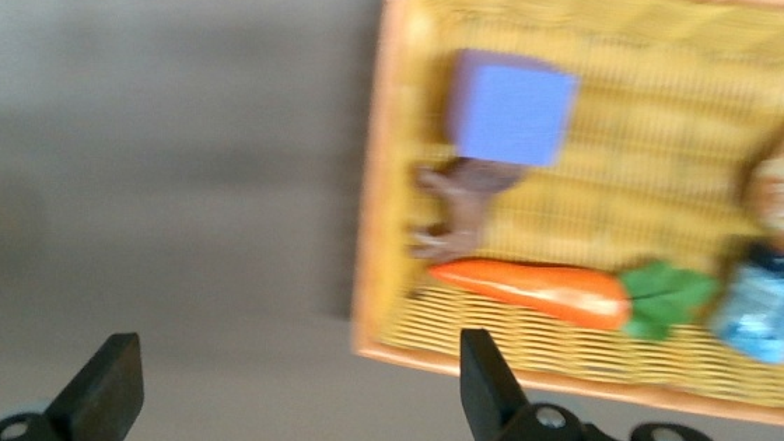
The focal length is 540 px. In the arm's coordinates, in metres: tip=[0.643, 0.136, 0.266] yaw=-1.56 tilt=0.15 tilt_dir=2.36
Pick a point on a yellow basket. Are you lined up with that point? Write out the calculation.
Yellow basket: pixel (676, 60)
Going straight down, the gripper lands at: (357, 144)
Offset right in the image ≈ 0.230 m
Offset up in the image ≈ 0.064 m
Image right, in the arm's axes = (cos(yaw), sin(yaw)) = (cos(-1.56), sin(-1.56)) = (0.011, -1.000)
Image up, in the arm's axes = (-sin(yaw), cos(yaw)) = (1.000, 0.011)
Move = offset right * image right + offset up * image up = 0.230 * (0.011, -1.000) + 0.064 * (1.000, 0.011) = (0.067, -0.229) m
Goal = tip + move = (0.643, 0.136) + (0.067, -0.229) = (0.710, -0.093) m
Distance to move = sqrt(0.067^2 + (-0.229)^2) = 0.239 m
Lined up (within 0.02 m)? 0.239 >= 0.02, so no
